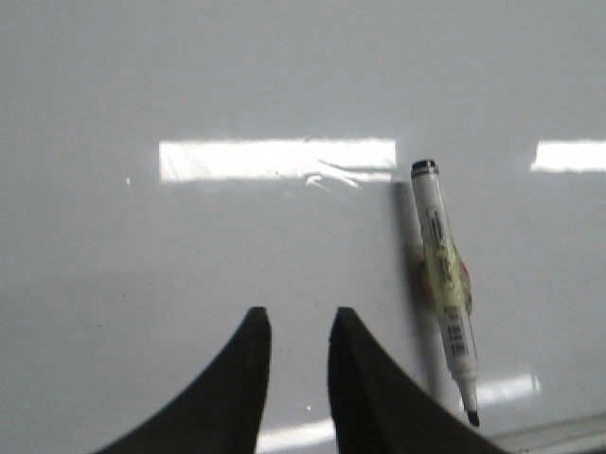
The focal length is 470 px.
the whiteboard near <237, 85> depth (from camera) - 24.6 cm
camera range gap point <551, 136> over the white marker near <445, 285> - 8.1 cm
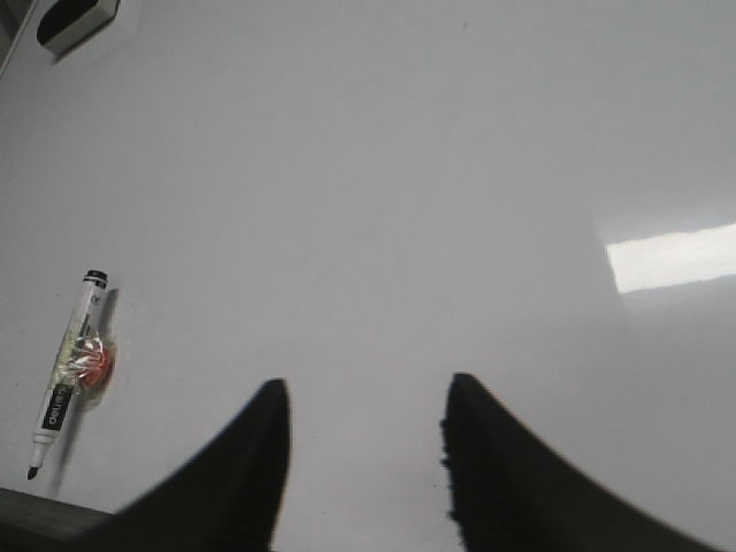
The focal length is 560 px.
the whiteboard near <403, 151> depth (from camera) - 31.3 cm
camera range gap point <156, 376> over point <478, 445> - 26.5 cm
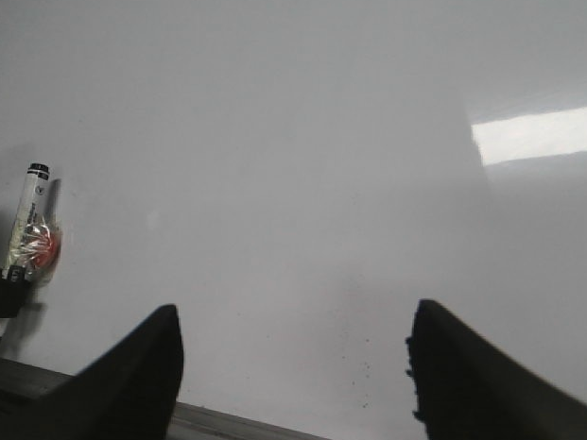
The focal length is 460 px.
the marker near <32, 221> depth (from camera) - 36.8 cm
